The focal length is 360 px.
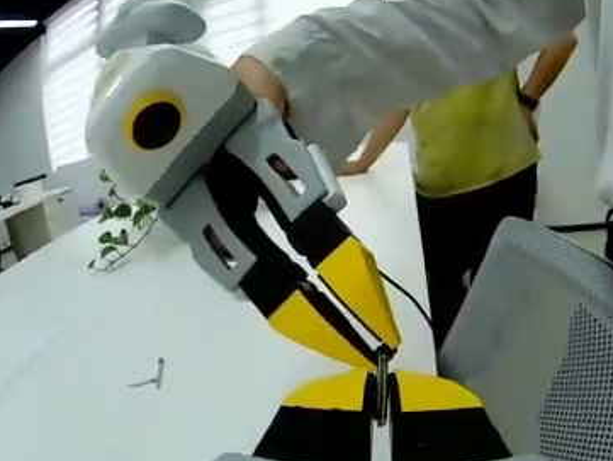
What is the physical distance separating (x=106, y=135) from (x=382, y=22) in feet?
0.672

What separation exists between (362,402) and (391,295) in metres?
0.380

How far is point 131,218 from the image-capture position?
778 mm

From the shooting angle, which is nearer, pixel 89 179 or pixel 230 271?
pixel 230 271

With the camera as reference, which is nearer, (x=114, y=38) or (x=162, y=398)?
(x=114, y=38)

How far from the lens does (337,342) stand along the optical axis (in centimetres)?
14.0

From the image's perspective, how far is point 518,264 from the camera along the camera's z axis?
249mm

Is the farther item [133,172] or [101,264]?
[101,264]

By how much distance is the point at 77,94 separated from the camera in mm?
2966

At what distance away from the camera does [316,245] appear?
0.150m

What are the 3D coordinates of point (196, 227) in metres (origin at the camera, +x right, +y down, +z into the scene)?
(-0.055, -0.001, 0.174)

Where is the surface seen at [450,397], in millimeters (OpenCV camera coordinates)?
(37, 46, 84)

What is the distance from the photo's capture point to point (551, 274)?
0.210 meters

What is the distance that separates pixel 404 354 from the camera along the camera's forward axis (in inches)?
13.49

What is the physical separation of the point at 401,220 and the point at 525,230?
1.529 ft

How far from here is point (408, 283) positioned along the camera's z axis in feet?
1.569

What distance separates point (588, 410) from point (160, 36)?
299mm

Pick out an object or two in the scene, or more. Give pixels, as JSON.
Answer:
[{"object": "thin silver cotter pin", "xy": [386, 373]}]
